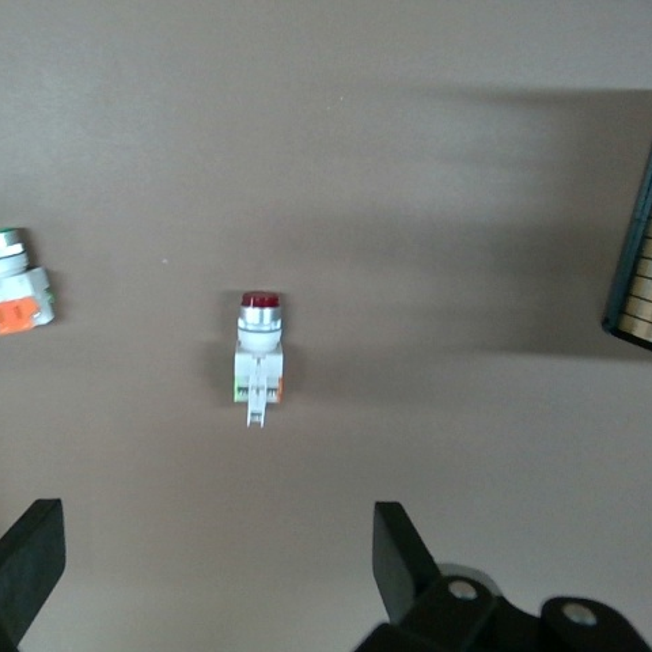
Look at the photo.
Prompt: the dark red cap less than 33 centimeters from the end effector fingertips
A. Yes
B. No
Response: A. Yes

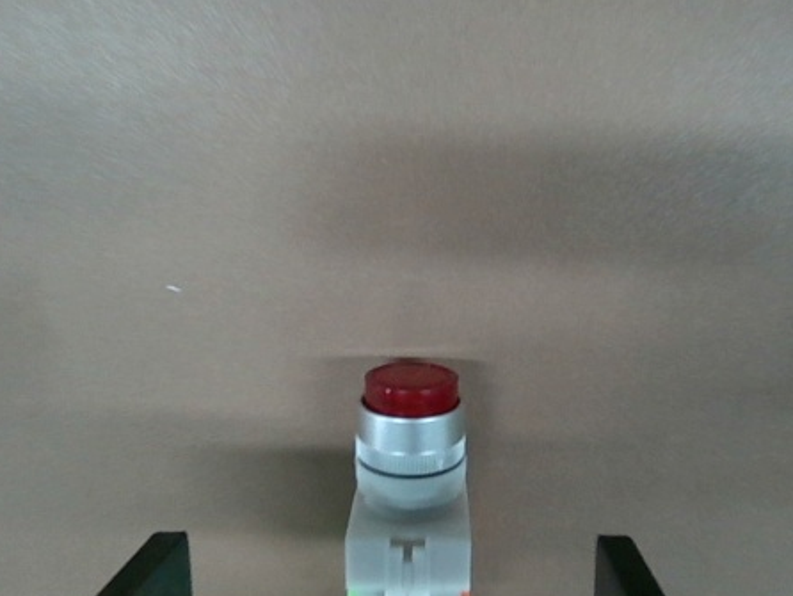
Prompt: the dark red cap less than 2 centimeters from the end effector fingertips
A. Yes
B. No
Response: B. No

